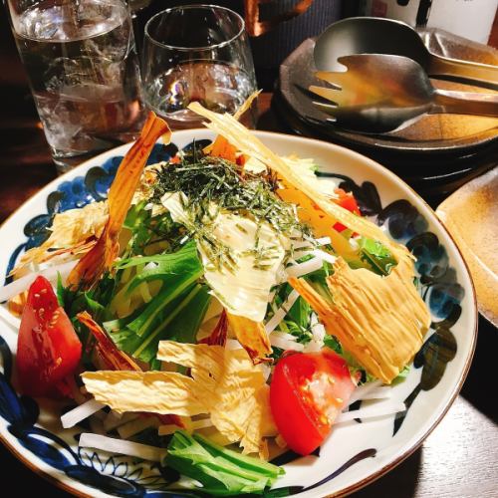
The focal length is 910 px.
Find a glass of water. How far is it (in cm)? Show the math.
Pixel: (196, 64)
Edges: (183, 6), (200, 124)
Span in the image = sqrt((200 - 183)^2 + (124 - 6)^2) = 119 px
Real span: about 8.2 cm
Distance = focal length * real span / span in the image = 910 * 8.2 / 119 = 62.7 cm
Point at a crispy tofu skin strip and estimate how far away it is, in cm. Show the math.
Pixel: (286, 171)
Edges: (190, 104), (387, 241)
Span in the image = sqrt((387 - 190)^2 + (241 - 104)^2) = 240 px
Real span: about 11.9 cm
Distance = focal length * real span / span in the image = 910 * 11.9 / 240 = 45.1 cm
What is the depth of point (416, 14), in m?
0.761
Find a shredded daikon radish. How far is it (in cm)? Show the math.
Pixel: (122, 446)
Edges: (80, 438), (165, 455)
Span in the image = sqrt((165 - 80)^2 + (455 - 438)^2) = 87 px
Real span: about 3.9 cm
Distance = focal length * real span / span in the image = 910 * 3.9 / 87 = 40.8 cm
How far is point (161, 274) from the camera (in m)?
0.429
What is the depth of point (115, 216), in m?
0.432
